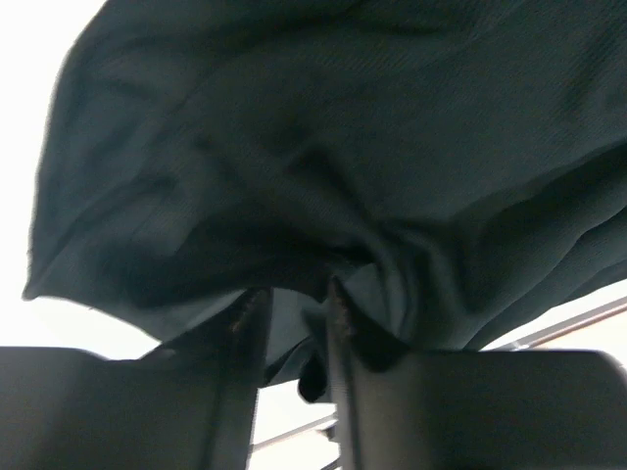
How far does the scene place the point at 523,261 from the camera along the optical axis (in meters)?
0.158

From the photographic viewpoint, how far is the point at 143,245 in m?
0.144

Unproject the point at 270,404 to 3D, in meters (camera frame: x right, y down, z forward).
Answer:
(-0.034, 0.132, 0.304)

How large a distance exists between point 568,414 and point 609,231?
0.174 m

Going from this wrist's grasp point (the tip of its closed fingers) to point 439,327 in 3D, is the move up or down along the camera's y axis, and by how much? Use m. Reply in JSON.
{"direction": "down", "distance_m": 0.025}

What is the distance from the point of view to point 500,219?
0.160 m

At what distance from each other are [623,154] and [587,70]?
46mm

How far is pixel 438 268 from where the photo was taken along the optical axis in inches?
6.49

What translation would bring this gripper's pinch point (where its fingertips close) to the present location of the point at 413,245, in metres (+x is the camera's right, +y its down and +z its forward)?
(0.048, -0.014, 0.011)

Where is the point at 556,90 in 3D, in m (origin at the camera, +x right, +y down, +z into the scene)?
(0.079, -0.048, 0.124)

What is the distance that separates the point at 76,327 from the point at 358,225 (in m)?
0.143

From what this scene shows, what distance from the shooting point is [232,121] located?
4.57 inches

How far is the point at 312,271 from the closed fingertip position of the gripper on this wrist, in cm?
0.7

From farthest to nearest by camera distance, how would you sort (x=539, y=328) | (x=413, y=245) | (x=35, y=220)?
(x=539, y=328), (x=413, y=245), (x=35, y=220)

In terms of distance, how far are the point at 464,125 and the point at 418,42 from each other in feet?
0.121

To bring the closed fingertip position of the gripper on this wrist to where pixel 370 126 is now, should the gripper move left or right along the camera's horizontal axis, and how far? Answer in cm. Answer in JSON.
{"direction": "right", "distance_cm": 2.5}

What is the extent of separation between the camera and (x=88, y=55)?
98 mm

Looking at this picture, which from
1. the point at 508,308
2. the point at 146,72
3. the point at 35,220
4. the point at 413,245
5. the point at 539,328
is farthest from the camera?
the point at 539,328

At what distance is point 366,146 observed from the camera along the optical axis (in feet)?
0.429

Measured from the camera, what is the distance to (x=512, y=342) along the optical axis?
11.16 inches

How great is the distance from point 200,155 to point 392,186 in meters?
0.069

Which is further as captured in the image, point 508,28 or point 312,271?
point 312,271

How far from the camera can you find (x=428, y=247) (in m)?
0.161

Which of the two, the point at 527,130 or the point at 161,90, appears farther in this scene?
the point at 527,130

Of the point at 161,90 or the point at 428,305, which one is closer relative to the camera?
the point at 161,90

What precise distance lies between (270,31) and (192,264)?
8.9cm

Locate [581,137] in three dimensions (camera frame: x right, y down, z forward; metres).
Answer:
(0.094, -0.036, 0.134)
